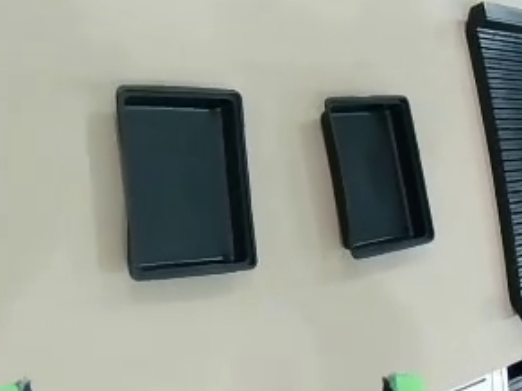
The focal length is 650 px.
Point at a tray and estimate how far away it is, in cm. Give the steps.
Pixel: (182, 135)
Opposite edges: (125, 184), (248, 175)
Size in the image = sqrt((248 - 125)^2 + (184 - 175)^2) = 123 px
Real size: about 13.0 cm
Depth = focal length * real size / size in the image = 650 * 13.0 / 123 = 68.7 cm
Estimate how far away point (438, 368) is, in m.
0.803
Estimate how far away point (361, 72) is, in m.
0.805
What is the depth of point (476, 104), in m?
0.903
